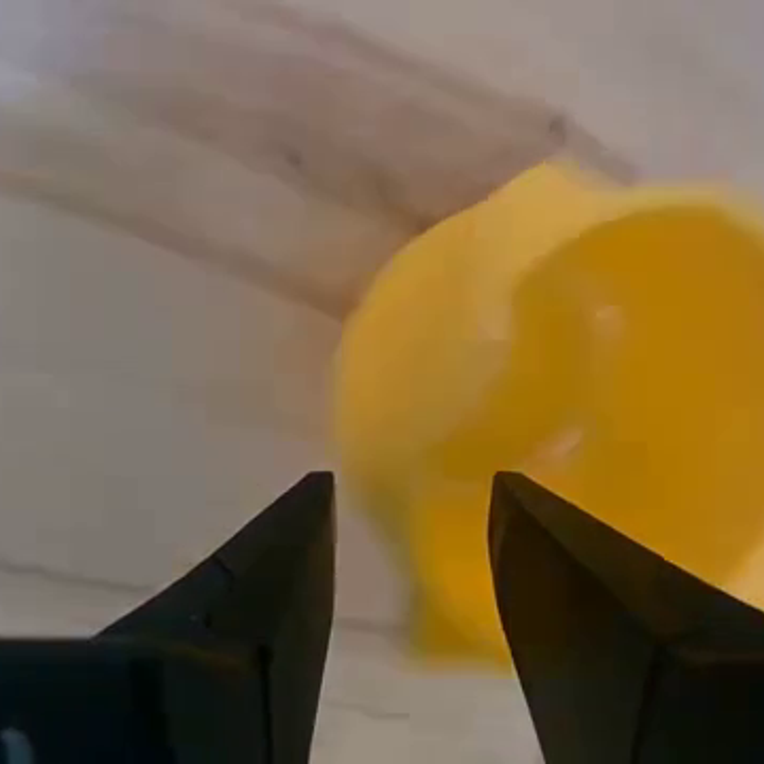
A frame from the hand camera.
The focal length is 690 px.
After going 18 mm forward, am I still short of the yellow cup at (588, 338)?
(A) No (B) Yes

(B) Yes

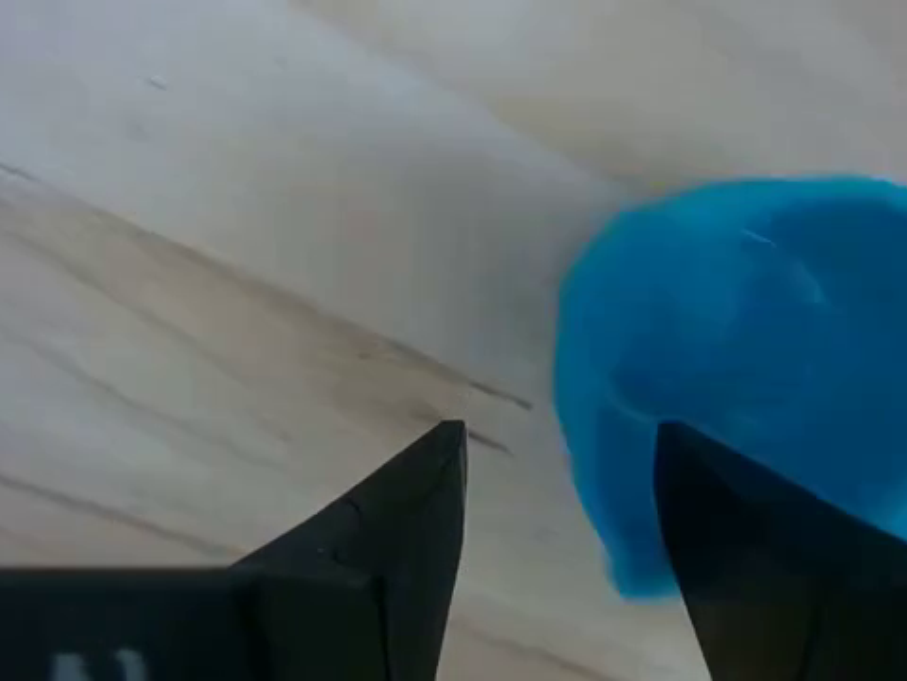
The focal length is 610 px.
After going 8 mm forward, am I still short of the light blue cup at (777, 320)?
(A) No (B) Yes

(B) Yes

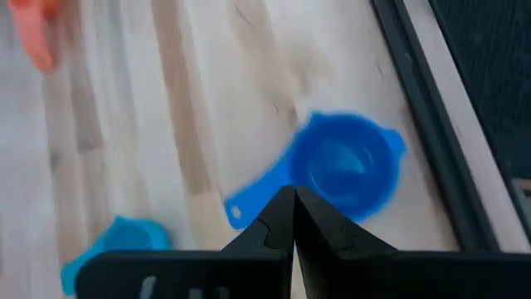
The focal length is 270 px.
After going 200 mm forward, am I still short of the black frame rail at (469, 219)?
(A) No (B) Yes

(A) No

